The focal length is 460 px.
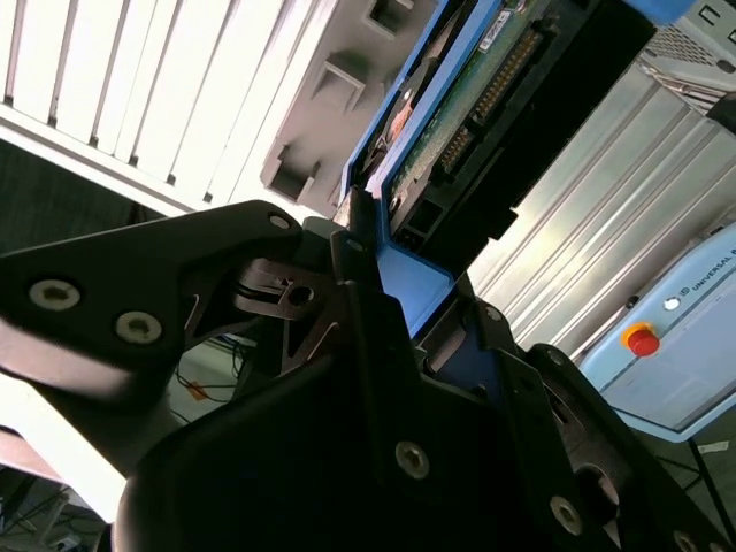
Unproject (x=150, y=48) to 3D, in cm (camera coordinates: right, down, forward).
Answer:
(-19.2, -19.9, 39.9)

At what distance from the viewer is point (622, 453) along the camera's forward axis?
0.097 metres

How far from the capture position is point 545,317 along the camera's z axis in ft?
1.783

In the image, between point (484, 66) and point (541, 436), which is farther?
point (484, 66)

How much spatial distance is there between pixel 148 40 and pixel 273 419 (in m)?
0.435

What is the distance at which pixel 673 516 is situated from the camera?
0.086 metres

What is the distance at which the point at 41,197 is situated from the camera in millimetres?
1351

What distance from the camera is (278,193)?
44.6 cm

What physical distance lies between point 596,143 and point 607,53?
1.233ft

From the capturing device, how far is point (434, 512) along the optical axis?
66mm

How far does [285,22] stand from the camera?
1.269ft

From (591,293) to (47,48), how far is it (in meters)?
0.601

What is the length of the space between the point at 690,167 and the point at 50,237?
1.640 meters

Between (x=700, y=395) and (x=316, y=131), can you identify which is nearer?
(x=316, y=131)

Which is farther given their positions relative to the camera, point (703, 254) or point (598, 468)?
point (703, 254)

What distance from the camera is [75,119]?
433mm

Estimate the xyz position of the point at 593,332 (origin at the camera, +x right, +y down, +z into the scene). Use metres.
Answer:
(0.278, 0.073, 0.554)

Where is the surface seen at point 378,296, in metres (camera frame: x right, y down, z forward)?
(0.003, 0.005, 0.097)

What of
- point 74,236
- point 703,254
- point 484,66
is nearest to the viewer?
point 484,66

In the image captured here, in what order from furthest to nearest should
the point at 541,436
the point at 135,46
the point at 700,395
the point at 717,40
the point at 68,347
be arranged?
the point at 700,395 > the point at 135,46 > the point at 717,40 > the point at 541,436 > the point at 68,347

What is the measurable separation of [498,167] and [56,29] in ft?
1.468

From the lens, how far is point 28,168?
1305 mm

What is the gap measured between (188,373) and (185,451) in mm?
1607
